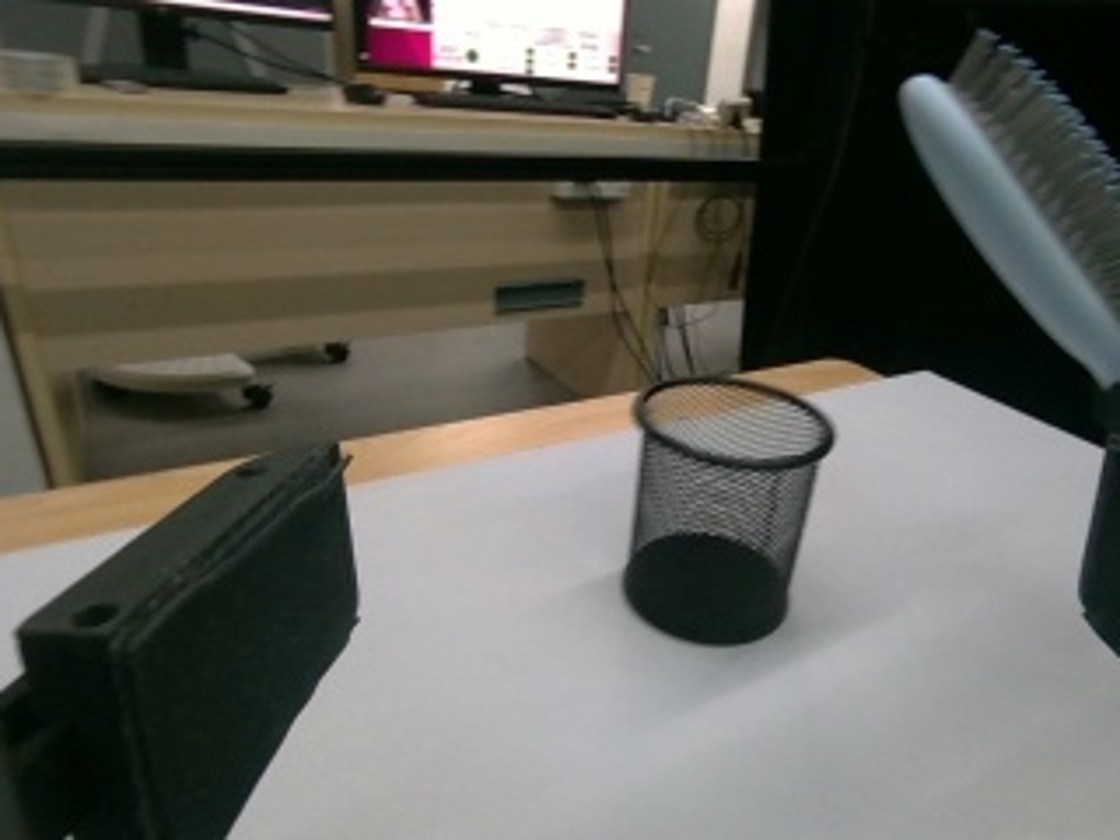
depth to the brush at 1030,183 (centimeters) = 23.6
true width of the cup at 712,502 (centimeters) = 7.5
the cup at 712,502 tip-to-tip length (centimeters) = 12.6
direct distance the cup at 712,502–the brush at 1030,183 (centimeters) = 16.2
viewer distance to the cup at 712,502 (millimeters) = 314
